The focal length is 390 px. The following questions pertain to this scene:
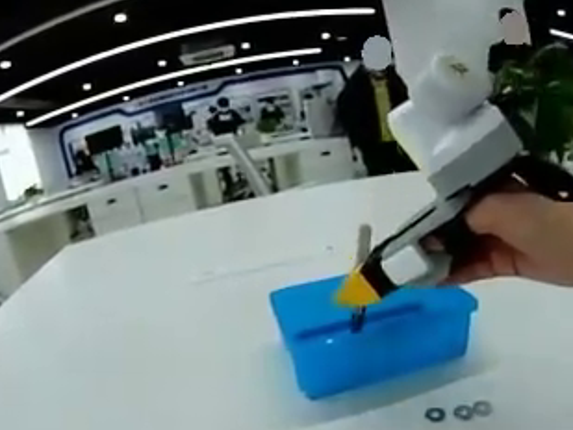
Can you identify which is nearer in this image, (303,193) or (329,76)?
(303,193)

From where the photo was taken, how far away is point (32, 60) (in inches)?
147.92

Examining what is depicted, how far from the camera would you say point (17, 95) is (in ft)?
15.37

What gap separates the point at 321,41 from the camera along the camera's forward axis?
17.357ft

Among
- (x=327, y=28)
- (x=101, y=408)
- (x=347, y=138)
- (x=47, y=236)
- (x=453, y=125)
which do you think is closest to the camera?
(x=453, y=125)

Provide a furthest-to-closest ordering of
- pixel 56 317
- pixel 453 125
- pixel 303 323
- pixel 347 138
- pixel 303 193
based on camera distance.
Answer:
1. pixel 347 138
2. pixel 303 193
3. pixel 56 317
4. pixel 303 323
5. pixel 453 125

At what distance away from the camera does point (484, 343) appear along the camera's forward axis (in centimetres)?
32.4

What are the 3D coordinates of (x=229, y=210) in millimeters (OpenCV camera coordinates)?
(-158, -14, 1081)

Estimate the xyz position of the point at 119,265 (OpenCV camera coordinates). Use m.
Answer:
(-0.346, 0.097, 0.756)

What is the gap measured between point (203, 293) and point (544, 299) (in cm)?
45.5

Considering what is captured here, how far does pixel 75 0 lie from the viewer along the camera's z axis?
2923 mm

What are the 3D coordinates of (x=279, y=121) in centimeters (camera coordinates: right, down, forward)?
(-8.6, -129.2, 527.3)

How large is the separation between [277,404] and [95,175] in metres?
5.67

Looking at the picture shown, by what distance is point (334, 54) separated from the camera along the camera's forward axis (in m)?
5.34

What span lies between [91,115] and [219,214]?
519.1 cm

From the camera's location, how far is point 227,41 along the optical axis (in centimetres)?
510.8

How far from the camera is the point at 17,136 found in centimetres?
522.5

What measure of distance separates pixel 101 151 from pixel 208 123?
1.56 m

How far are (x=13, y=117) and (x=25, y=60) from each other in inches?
73.23

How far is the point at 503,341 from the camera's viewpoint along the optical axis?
31.9 cm

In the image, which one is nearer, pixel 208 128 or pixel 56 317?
pixel 56 317

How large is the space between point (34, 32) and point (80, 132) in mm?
2353

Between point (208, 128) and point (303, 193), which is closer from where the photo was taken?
point (303, 193)
